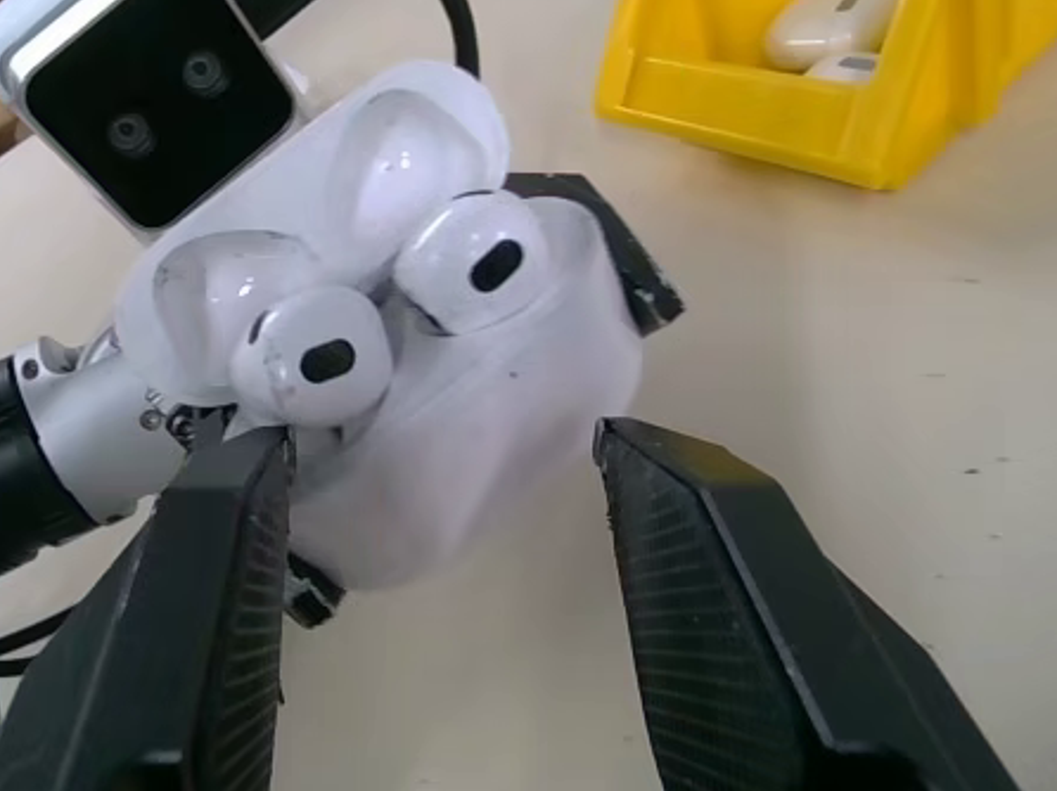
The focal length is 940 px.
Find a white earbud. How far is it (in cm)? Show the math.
Location: (475, 266)
Opposite edges: (421, 311), (534, 214)
Size in the image = √((534 - 421)² + (311 - 214)²) = 149 px
Actual size ≈ 2.0 cm
Depth = focal length · actual size / size in the image = 940 · 2.0 / 149 = 12.6 cm
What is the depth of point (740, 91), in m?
0.322
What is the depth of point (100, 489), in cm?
25.9
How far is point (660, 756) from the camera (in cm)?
8.4
